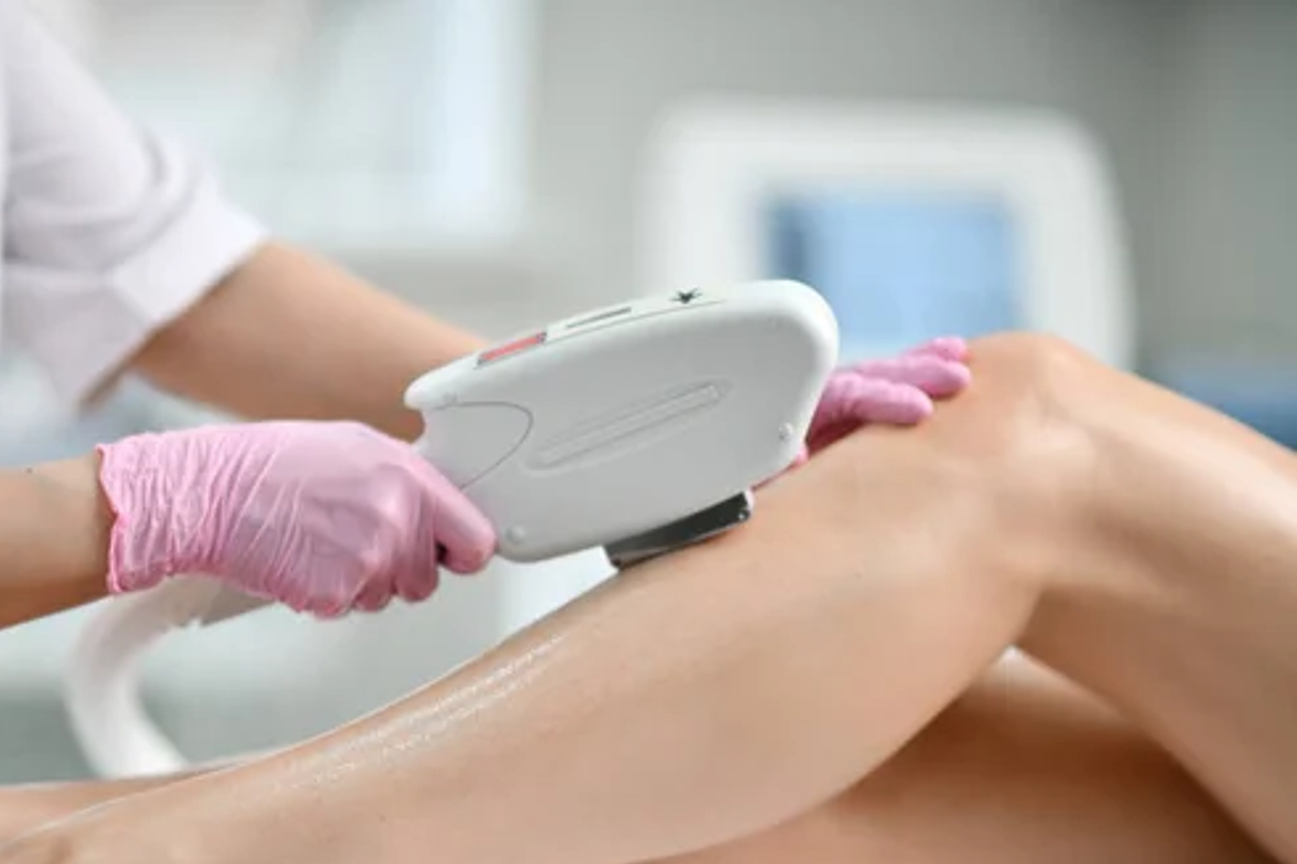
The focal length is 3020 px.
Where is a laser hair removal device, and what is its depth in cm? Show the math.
Pixel: (548, 461)
Edge pixels: (67, 698), (833, 323)
Size in the image = sqrt((833 - 67)^2 + (698 - 323)^2) = 853 px
Actual size: about 32.0 cm
Distance from the camera = focal length * actual size / size in the image = 3020 * 32.0 / 853 = 113.3 cm
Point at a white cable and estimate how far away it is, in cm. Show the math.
Pixel: (117, 672)
Edge pixels: (88, 762), (186, 579)
Size in the image = sqrt((186 - 88)^2 + (762 - 579)^2) = 208 px
Actual size: about 9.2 cm
Distance from the camera = focal length * actual size / size in the image = 3020 * 9.2 / 208 = 133.6 cm
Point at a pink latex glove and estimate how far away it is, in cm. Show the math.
Pixel: (289, 516)
Edge pixels: (104, 490), (495, 537)
Size in the image = sqrt((495 - 104)^2 + (537 - 490)^2) = 394 px
Actual size: about 15.1 cm
Distance from the camera = focal length * actual size / size in the image = 3020 * 15.1 / 394 = 115.7 cm
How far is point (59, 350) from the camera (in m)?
1.454
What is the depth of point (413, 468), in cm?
115.2
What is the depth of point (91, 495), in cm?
114.0
